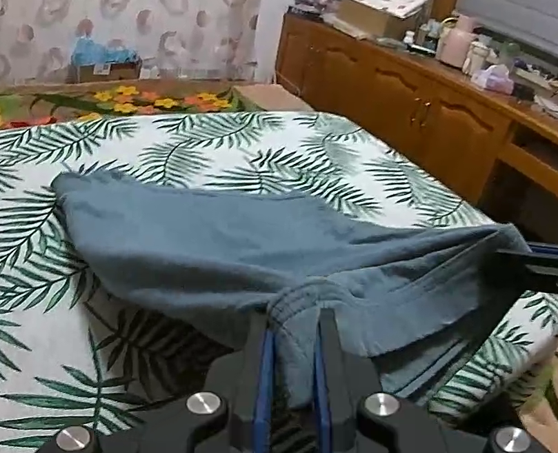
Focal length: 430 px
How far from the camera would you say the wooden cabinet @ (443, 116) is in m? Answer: 1.50 m
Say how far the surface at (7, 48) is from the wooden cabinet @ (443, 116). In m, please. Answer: 1.98 m
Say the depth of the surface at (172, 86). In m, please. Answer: 1.47 m
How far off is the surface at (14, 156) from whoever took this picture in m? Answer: 0.38 m
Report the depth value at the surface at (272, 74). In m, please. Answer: 2.37 m
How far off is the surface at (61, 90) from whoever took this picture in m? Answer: 1.25 m
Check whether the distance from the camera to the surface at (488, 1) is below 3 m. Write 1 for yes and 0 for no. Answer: 1
